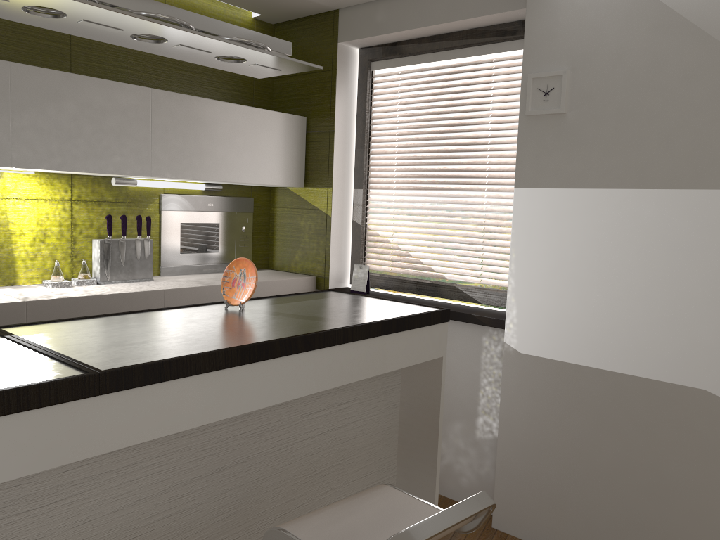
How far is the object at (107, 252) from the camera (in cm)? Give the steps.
Endpoints: (109, 214), (107, 281)
True size: about 33.5 cm
Apparent size = sqrt((109 - 107)^2 + (281 - 214)^2) = 67 px
Focal length: about 620 px
Depth = focal length * true size / apparent size = 620 * 33.5 / 67 = 310.0 cm
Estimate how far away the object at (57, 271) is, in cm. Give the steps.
Endpoints: (55, 261), (61, 282)
True size: about 10.5 cm
Apparent size = sqrt((61 - 55)^2 + (282 - 261)^2) = 22 px
Depth = focal length * true size / apparent size = 620 * 10.5 / 22 = 295.9 cm
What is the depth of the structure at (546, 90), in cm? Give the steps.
Endpoints: (546, 72), (546, 114)
True size: about 18.3 cm
Apparent size = 114 - 72 = 42 px
Depth = focal length * true size / apparent size = 620 * 18.3 / 42 = 270.1 cm
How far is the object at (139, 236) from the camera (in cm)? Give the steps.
Endpoints: (139, 214), (139, 260)
True size: about 24.0 cm
Apparent size = 260 - 214 = 46 px
Depth = focal length * true size / apparent size = 620 * 24.0 / 46 = 323.5 cm
